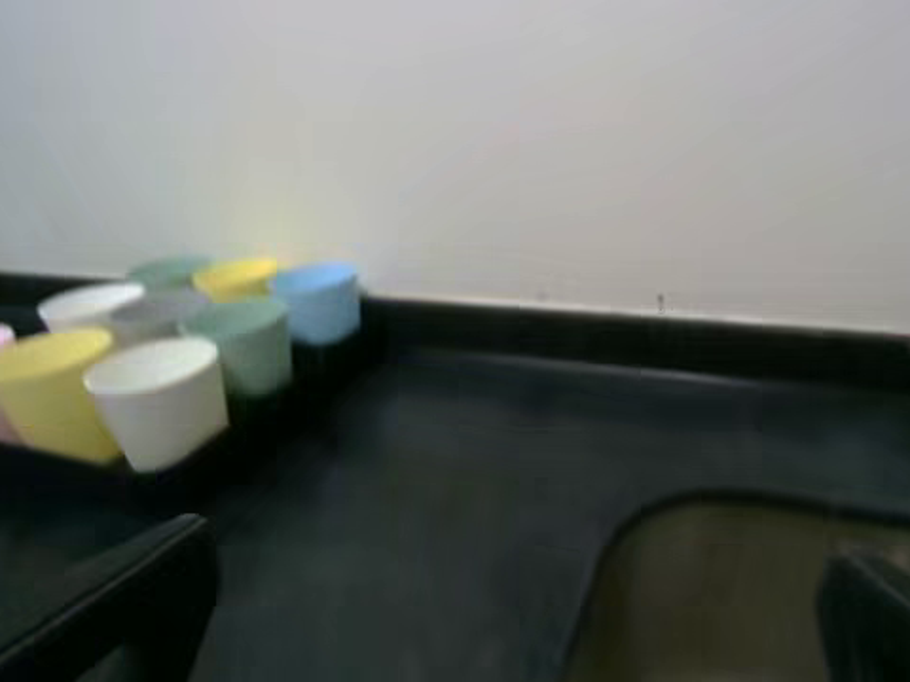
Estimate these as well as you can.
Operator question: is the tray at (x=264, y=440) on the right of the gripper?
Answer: no
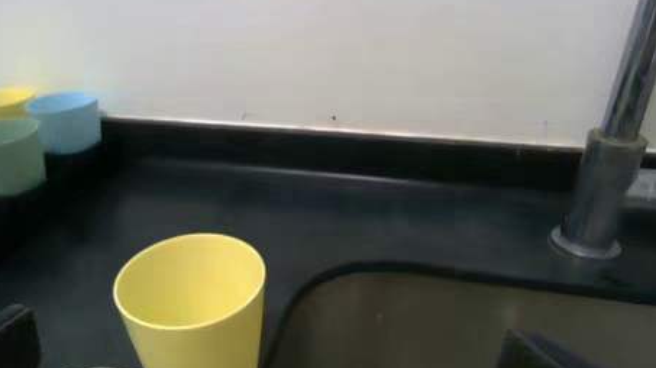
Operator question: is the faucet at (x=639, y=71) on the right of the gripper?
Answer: yes
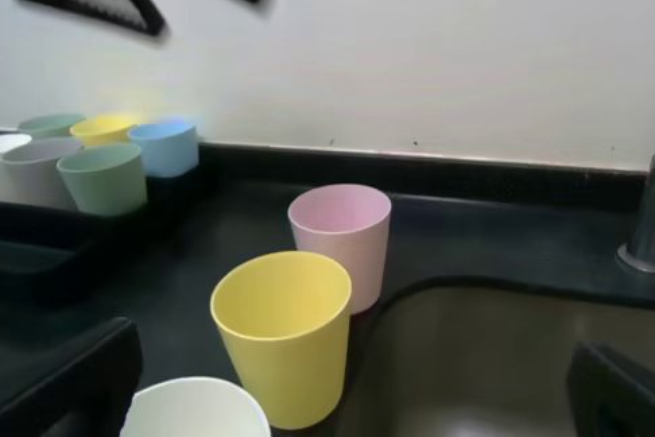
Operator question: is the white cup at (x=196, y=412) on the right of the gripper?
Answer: no
